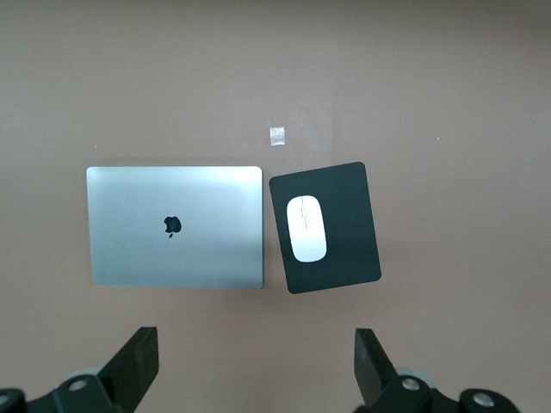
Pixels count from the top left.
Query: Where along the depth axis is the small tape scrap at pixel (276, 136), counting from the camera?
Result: Roughly 55.4cm
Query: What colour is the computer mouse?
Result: The computer mouse is white.
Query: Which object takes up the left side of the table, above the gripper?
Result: A closed laptop
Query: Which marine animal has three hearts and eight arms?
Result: An octopus
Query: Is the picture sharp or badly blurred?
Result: Fairly sharp
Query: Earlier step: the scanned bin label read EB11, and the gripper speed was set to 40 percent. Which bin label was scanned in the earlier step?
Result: EB11
